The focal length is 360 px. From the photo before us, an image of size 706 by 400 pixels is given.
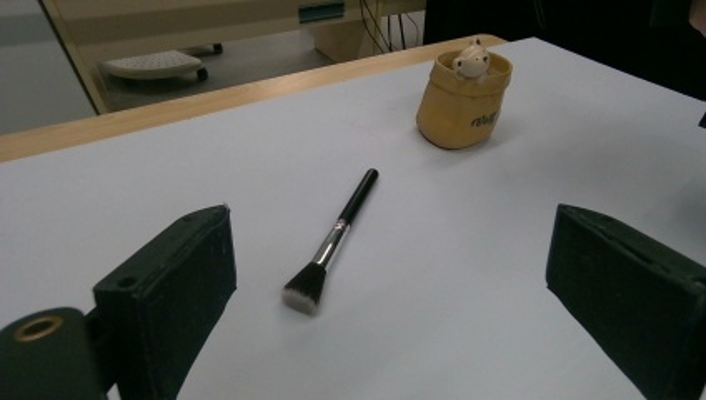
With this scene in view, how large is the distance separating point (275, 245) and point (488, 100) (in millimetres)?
237

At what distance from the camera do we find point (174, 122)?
39.0 cm

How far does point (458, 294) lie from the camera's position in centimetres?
24.5

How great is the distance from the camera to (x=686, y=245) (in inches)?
11.23

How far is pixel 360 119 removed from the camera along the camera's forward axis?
0.412m

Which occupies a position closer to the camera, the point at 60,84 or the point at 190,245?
the point at 190,245

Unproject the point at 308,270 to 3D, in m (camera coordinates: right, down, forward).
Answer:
(-0.030, 0.047, 0.239)

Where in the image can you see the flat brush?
[333,242]

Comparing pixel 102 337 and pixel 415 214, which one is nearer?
pixel 102 337

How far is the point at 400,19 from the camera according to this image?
6.081 feet

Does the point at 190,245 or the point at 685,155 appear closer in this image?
the point at 190,245

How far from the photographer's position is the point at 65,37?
110.9 centimetres

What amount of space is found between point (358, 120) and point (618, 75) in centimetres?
42.1

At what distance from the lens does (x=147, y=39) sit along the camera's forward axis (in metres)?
1.248

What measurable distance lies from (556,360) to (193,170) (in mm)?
318

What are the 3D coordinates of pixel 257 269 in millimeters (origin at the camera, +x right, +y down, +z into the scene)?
(-68, 48, 255)

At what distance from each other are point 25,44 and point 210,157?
3.755 ft

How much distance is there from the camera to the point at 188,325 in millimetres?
73
